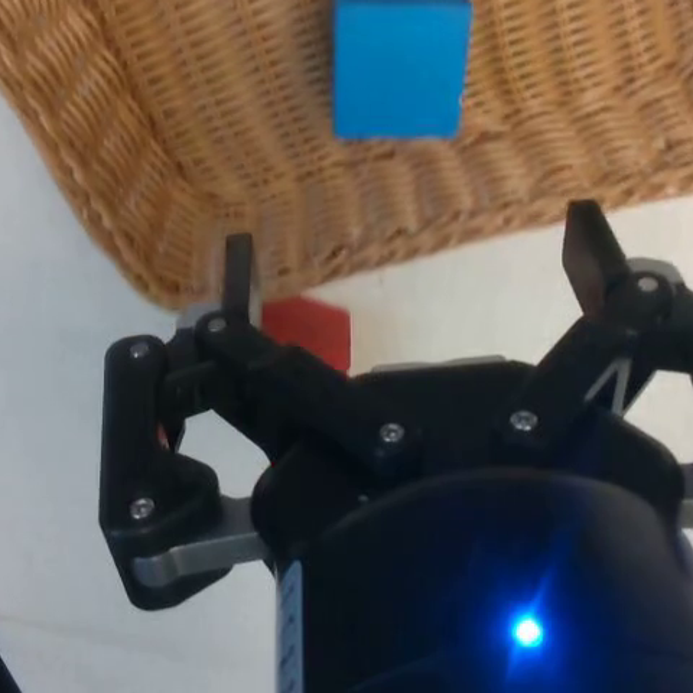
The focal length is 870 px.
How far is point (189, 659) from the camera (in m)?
0.692
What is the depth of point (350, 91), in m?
0.331
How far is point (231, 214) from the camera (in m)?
0.422
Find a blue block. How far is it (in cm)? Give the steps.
Pixel: (402, 49)
Edges: (335, 69), (465, 69)
Span in the image = 465 - 335 = 130 px
Physical span ≈ 4.7 cm
Depth = focal length * physical span / span in the image = 870 * 4.7 / 130 = 31.5 cm
